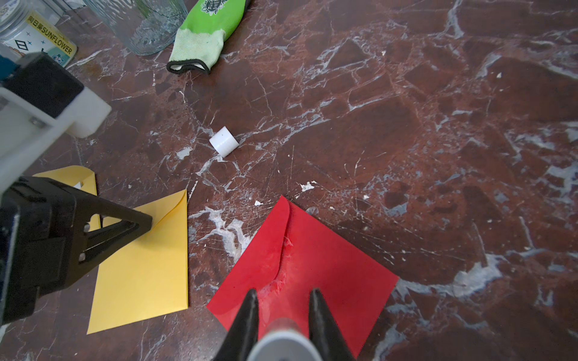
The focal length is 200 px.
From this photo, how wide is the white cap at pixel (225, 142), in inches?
0.9 in
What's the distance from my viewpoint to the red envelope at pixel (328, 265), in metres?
0.162 m
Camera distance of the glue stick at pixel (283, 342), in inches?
2.6 in
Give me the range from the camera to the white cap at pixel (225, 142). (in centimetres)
21.2 cm
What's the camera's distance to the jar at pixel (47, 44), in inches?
15.1 in
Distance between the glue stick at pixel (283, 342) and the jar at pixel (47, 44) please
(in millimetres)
620 mm
